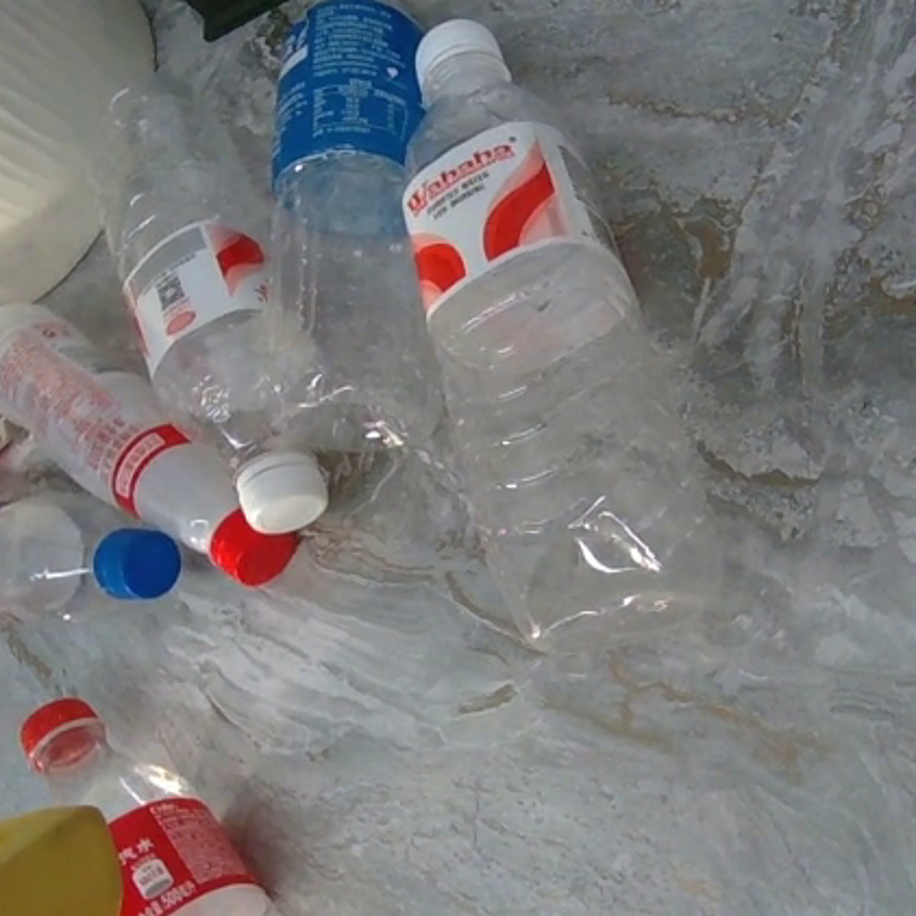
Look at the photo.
Tell me, which is farther from the gripper's fingertips: the red cap located at [246, 553] or the bottle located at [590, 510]?
1) the bottle 2) the red cap
Answer: 2
Compared with the bottle, which side is the blue cap located at [135, 560] on in the image, left or right?
1) left 2) right
Answer: 1
In comparison to the bottle, how is the blue cap located at [135, 560] placed relative to the camera: farther or closer?
1) closer 2) farther
Answer: 2
